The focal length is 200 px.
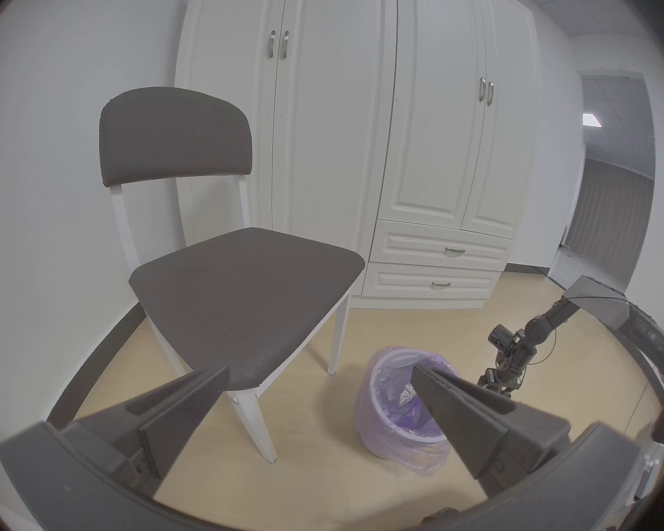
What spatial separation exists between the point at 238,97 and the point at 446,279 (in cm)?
116.3

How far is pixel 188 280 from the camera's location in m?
0.289

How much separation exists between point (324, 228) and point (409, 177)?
375mm

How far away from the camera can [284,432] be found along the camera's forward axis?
1.447ft

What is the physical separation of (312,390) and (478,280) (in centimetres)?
97.6

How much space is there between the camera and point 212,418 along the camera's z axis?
42.9cm

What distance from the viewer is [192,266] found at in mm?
329

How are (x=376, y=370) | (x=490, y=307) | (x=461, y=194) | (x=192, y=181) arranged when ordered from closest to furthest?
(x=376, y=370), (x=192, y=181), (x=461, y=194), (x=490, y=307)

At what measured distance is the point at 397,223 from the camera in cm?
77.9

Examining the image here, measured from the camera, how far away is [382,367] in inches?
16.53

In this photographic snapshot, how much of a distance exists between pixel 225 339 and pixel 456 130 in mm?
944

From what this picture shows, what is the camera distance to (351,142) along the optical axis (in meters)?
0.633

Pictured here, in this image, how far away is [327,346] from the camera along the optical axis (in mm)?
757

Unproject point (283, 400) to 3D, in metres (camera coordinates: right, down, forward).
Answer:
(-0.143, 0.408, 0.528)

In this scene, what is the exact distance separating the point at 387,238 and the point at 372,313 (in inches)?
14.82

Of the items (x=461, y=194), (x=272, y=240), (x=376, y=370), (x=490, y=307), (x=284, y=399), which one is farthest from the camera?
(x=490, y=307)

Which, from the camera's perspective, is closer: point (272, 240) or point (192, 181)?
point (272, 240)

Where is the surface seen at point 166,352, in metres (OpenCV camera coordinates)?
(-0.454, 0.243, 0.426)

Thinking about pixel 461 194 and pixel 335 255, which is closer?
pixel 335 255

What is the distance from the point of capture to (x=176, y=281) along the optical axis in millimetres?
281

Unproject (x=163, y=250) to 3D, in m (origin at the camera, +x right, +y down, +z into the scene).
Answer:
(-0.842, -0.078, 0.817)

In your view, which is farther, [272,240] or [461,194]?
[461,194]

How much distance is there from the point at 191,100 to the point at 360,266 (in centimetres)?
53.7
